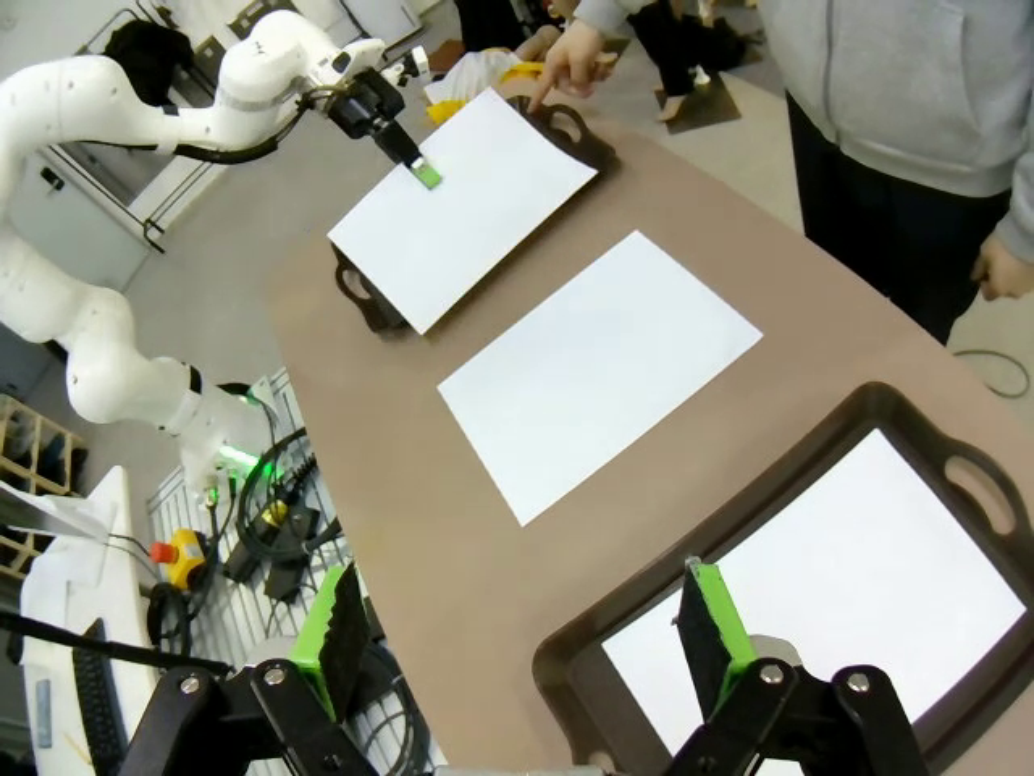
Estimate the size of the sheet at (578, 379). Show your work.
Physical size ≈ 29.4 cm
Edge pixels: (481, 456), (702, 283)
Apparent size = √((702 - 481)² + (456 - 283)²) = 281 px
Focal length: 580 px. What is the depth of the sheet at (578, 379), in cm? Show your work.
Depth = focal length · physical size / apparent size = 580 · 29.4 / 281 = 60.7 cm
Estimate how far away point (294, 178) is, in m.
3.063
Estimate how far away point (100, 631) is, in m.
0.871
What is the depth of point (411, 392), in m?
0.684
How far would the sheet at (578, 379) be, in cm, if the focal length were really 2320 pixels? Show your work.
Depth = focal length · physical size / apparent size = 2320 · 29.4 / 281 = 242.7 cm
